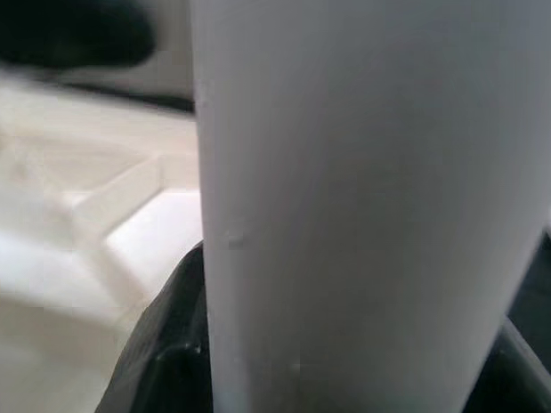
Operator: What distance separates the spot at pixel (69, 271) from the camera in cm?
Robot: 22.1 centimetres
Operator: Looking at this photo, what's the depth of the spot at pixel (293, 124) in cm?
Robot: 4.8 centimetres
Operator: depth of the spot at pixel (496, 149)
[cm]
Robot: 4.7 centimetres
